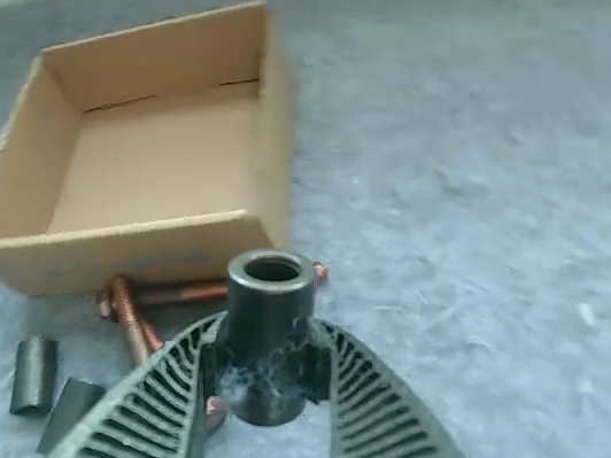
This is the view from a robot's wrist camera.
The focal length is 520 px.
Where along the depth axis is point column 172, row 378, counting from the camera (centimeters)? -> 10.2
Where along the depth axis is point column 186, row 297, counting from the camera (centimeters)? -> 25.6
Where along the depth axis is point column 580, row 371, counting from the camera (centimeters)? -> 20.4
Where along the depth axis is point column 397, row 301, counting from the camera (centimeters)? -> 23.7
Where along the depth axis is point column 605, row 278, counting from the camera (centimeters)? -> 22.1
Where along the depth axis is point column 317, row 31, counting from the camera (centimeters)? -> 35.7
